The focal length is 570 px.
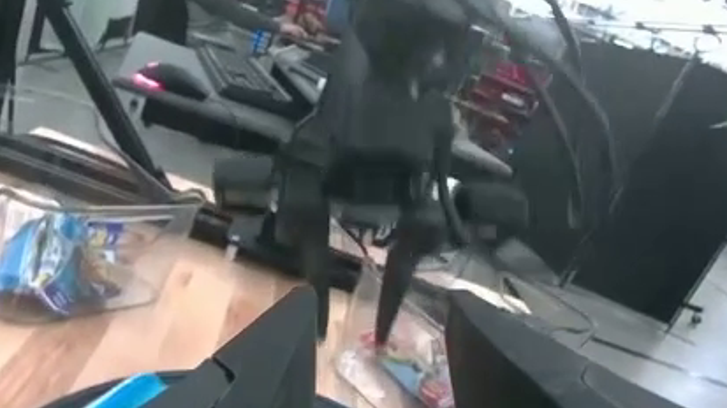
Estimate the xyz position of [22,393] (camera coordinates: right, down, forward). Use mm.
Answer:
(-220, 122, 352)

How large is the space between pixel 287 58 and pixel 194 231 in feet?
2.305

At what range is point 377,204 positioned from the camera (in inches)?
13.49

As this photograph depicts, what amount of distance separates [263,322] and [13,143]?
2.107ft

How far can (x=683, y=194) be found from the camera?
12.543 feet

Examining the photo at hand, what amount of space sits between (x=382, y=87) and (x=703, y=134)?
158.54 inches

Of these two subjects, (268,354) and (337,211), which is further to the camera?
(337,211)

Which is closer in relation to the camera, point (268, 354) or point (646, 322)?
point (268, 354)

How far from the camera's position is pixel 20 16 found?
57.0cm

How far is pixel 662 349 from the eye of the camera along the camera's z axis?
3.745 m

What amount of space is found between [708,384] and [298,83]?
353.9 centimetres

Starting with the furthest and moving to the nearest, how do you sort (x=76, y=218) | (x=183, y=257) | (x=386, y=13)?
(x=183, y=257)
(x=76, y=218)
(x=386, y=13)

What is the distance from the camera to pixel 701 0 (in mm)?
4059

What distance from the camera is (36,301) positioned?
41.7 centimetres

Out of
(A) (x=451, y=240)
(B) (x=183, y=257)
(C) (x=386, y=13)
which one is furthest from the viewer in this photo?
(B) (x=183, y=257)

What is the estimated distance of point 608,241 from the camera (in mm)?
3991

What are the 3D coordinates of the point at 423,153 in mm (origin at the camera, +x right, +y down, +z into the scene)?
(33, -28, 328)

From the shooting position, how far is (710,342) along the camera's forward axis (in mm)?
4237

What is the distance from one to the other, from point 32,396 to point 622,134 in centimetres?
402.9

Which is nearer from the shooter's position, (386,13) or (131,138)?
(386,13)

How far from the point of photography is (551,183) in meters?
4.266

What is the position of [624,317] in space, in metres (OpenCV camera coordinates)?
(1.794, 0.786, 4.040)

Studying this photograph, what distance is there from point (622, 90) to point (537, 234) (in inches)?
45.12
